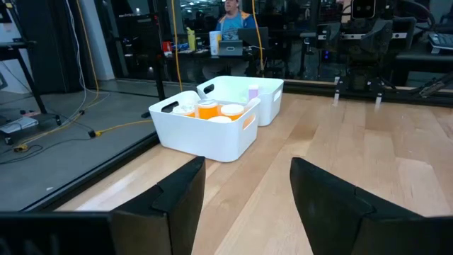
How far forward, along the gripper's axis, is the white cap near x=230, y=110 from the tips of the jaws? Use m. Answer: 0.352 m
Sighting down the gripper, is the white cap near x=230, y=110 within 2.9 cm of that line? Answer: No
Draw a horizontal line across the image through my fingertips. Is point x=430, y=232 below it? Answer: Yes
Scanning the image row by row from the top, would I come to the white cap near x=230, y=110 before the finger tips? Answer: Yes
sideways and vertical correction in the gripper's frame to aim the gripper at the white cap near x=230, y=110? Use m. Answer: Left by 0.008 m / down by 0.066 m
